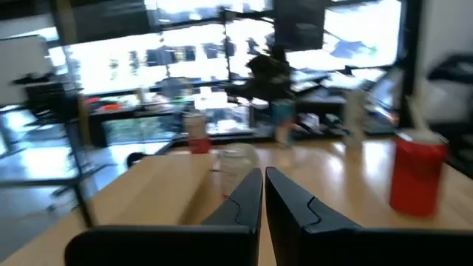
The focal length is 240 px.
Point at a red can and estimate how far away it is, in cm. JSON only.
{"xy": [421, 146], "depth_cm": 32.4}
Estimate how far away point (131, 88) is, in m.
2.84
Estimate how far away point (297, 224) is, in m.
0.06
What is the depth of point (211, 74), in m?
2.69
